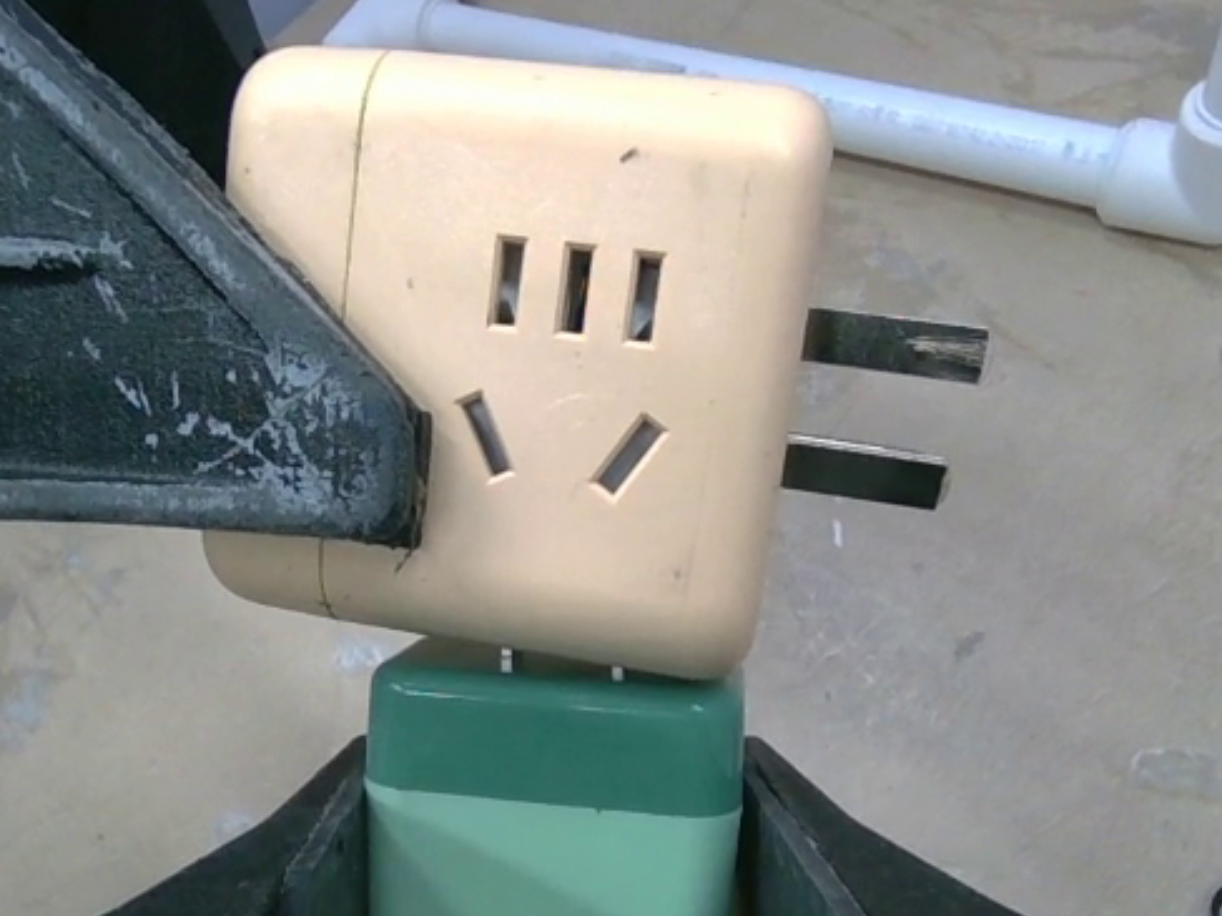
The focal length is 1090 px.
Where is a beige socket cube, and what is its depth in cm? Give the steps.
Position in the image: (543, 222)
Edge pixels: (455, 636), (542, 66)
Size in the image = sqrt((542 - 455)^2 + (636 - 66)^2) = 577 px
Physical size: about 5.2 cm
Distance from the camera = focal length * physical size / size in the image = 1090 * 5.2 / 577 = 9.8 cm
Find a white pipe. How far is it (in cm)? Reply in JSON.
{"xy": [1178, 179], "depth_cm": 33.2}
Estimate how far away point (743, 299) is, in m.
0.095
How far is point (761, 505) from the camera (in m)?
0.099
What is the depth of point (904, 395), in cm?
35.6
